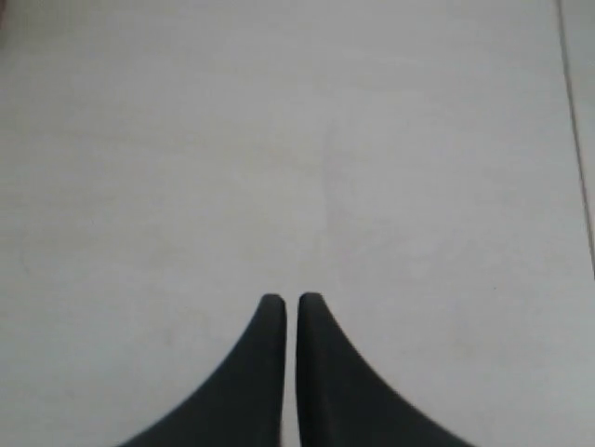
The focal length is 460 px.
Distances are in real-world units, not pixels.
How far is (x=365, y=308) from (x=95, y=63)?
30.7 cm

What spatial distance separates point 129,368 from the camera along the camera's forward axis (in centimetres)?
32.8

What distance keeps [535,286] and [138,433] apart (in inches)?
13.14

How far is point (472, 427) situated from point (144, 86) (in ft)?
1.25

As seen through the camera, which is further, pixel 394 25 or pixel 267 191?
pixel 394 25

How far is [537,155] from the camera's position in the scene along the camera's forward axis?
0.44 metres

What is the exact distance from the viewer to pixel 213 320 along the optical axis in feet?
1.14

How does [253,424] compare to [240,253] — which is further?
[240,253]

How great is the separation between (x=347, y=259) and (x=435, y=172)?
0.386 feet

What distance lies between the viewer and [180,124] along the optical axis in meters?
0.39

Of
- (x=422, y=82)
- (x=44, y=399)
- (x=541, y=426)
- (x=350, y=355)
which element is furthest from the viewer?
(x=422, y=82)

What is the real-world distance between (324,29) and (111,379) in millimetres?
351

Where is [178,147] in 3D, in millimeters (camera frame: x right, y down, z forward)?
(-99, -47, 386)

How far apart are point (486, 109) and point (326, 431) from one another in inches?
17.28

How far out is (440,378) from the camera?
1.177 feet

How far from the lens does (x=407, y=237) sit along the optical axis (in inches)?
15.45

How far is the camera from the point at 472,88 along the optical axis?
449mm

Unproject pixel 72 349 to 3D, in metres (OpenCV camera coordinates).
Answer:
(-0.158, 0.103, 0.326)

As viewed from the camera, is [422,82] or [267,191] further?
[422,82]

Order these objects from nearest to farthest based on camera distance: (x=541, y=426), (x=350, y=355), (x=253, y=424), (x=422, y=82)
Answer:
1. (x=253, y=424)
2. (x=350, y=355)
3. (x=541, y=426)
4. (x=422, y=82)

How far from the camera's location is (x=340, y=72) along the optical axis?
43.2 centimetres

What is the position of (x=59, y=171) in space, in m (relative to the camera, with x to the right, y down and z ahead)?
(-0.186, -0.025, 0.364)

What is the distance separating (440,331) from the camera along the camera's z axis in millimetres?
371
